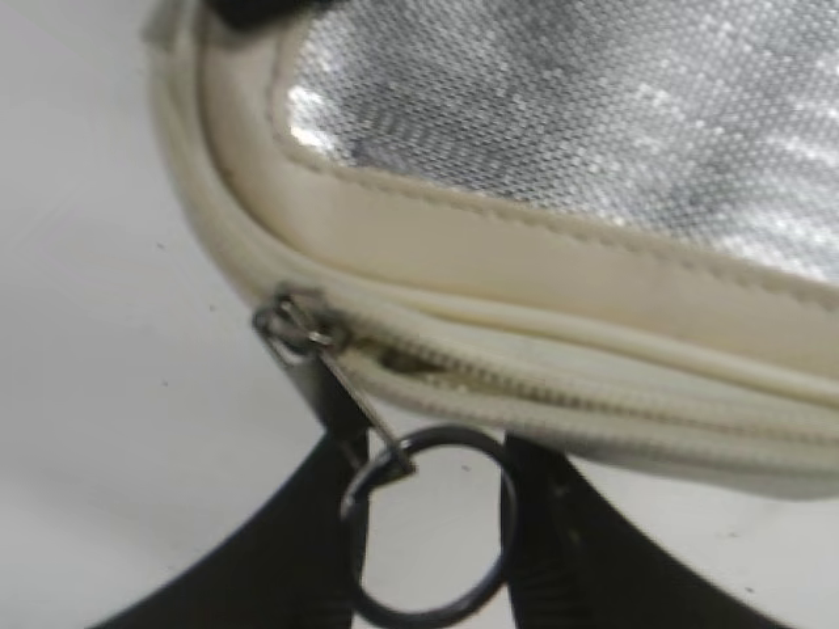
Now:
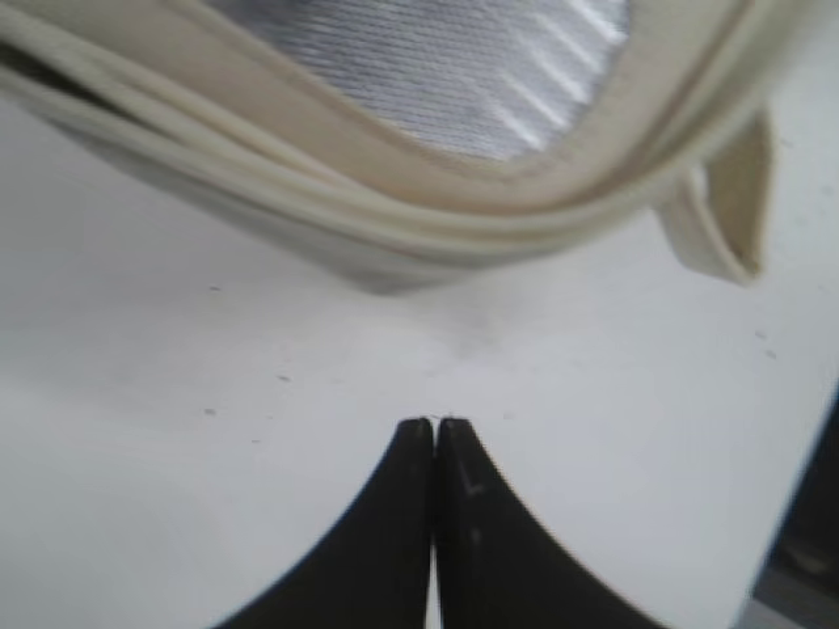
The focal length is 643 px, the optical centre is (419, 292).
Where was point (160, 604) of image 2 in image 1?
out of view
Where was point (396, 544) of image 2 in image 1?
on the gripper
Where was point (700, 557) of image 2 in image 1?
out of view
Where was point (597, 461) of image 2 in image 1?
out of view
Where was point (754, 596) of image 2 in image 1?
out of view
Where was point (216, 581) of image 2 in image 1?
out of view
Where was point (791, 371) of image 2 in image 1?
out of view
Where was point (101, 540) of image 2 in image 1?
out of view
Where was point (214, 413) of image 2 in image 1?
hidden
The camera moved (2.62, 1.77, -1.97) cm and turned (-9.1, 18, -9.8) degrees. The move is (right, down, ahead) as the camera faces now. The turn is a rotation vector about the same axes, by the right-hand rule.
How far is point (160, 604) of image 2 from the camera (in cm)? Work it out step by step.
In image 1: out of view, so can't triangulate
Depth by eye ~ 24.1 cm
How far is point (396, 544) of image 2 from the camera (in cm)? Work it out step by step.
In image 1: it moves with the camera, so can't triangulate
Depth by eye ~ 7.7 cm
